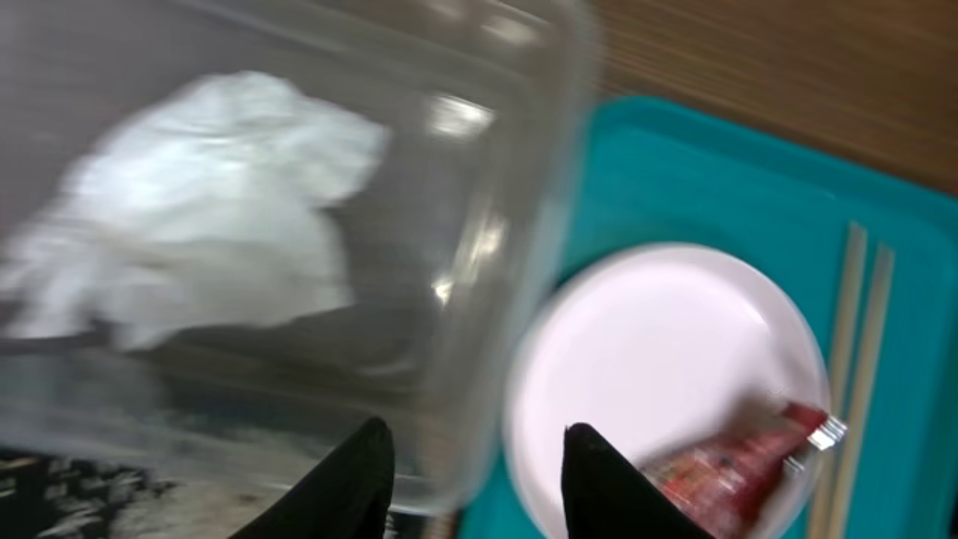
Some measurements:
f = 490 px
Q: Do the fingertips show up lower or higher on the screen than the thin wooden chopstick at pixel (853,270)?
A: lower
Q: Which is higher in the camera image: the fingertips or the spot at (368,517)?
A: the fingertips
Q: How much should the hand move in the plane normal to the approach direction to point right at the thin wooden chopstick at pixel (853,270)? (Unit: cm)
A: right 24 and down 6
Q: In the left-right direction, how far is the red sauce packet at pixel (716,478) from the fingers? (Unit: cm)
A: right 13
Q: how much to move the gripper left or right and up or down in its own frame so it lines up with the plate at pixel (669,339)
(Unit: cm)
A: right 11 and down 9
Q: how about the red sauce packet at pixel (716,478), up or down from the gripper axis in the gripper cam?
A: down
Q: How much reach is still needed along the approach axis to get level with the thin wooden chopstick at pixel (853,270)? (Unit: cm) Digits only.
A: 21
